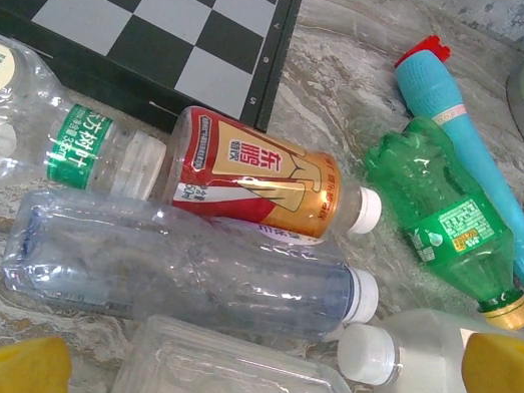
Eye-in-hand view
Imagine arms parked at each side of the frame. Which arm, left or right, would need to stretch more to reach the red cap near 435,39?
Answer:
left
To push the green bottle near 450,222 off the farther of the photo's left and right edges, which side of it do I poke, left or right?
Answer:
right
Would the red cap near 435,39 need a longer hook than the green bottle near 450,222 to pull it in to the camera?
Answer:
yes
